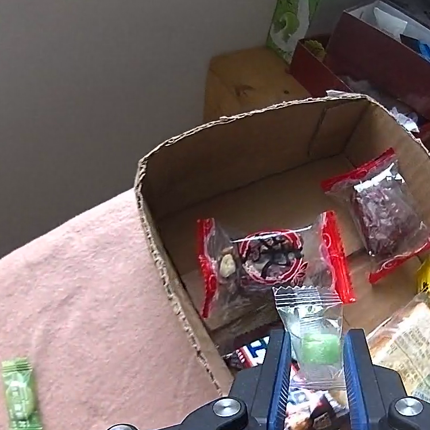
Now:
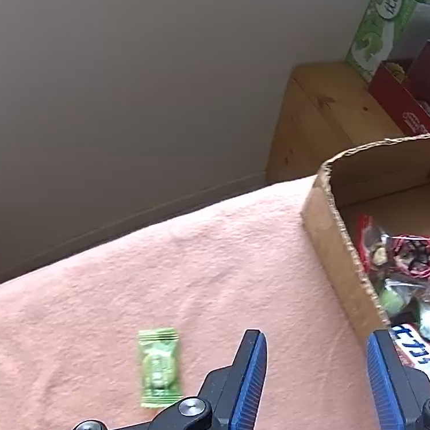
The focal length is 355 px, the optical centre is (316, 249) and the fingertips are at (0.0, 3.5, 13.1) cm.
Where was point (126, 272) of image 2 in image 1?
out of view
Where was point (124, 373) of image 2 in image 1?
out of view
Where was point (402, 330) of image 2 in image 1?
[262, 345]
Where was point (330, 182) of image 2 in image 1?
[143, 183]
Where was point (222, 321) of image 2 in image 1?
[71, 346]
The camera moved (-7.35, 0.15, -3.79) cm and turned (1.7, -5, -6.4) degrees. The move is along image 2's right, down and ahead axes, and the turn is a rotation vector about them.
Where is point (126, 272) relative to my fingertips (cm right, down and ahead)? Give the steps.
Same point in image 1: out of view, so can't triangulate
Depth by eye ~ 20.4 cm
Right of the camera ~ -12.2 cm
Down from the camera ~ 1.5 cm
From the fingertips = (right, down, depth) - fingertips = (-12.2, 1.5, 20.4) - (0.0, 3.5, 13.1) = (-12.2, -2.0, 7.3) cm
Would the fingertips close on that exact spot? no
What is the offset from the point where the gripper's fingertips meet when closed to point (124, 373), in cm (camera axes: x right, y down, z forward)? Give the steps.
Same point in image 1: out of view, so can't triangulate
Depth by eye ~ 17.8 cm
Right of the camera ~ -11.4 cm
Down from the camera ~ 7.4 cm
From the fingertips = (right, down, depth) - fingertips = (-11.4, 7.4, 17.8) - (0.0, 3.5, 13.1) = (-11.4, 3.9, 4.7) cm
Would the fingertips close on that exact spot? no
